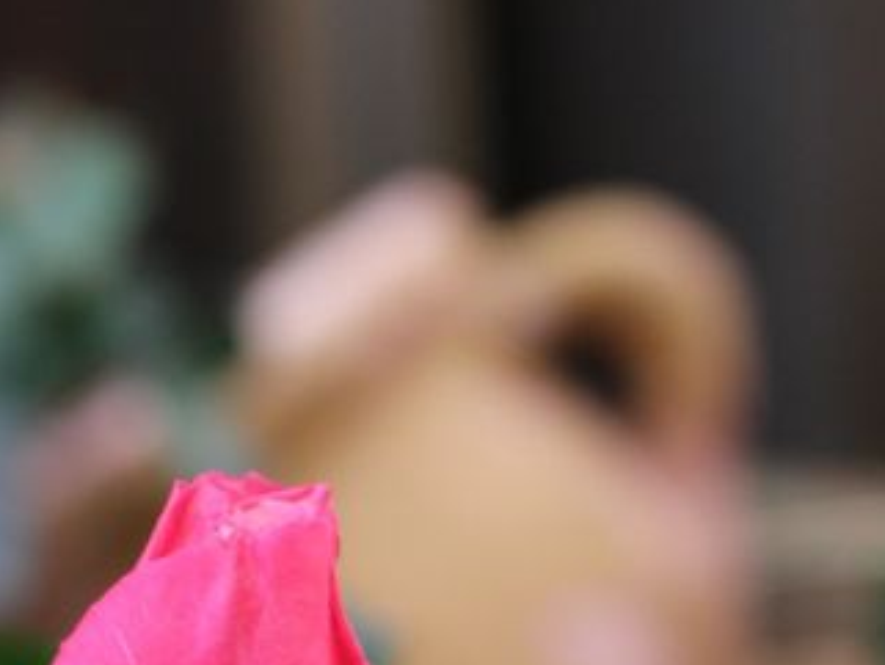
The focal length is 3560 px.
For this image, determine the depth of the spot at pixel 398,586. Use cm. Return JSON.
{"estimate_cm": 75.6}
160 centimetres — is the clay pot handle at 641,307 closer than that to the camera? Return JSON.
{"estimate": true}
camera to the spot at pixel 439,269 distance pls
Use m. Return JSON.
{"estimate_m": 0.780}
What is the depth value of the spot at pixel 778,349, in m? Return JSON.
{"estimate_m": 1.081}
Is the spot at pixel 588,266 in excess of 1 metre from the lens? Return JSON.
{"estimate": false}
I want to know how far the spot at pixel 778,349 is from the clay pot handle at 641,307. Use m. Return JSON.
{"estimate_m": 0.273}
